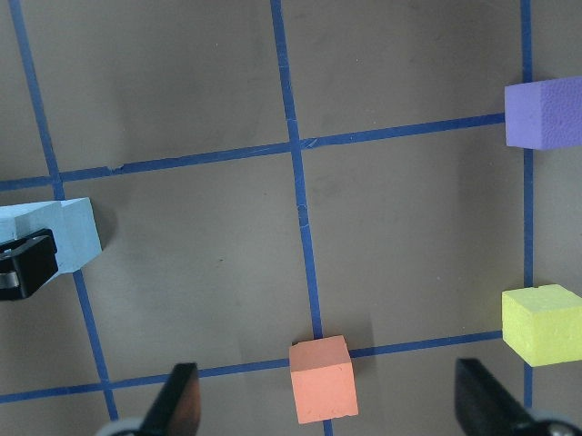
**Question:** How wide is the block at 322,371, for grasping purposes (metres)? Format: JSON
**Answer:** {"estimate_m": 0.062}

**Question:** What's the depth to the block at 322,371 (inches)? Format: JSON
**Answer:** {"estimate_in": 16.5}

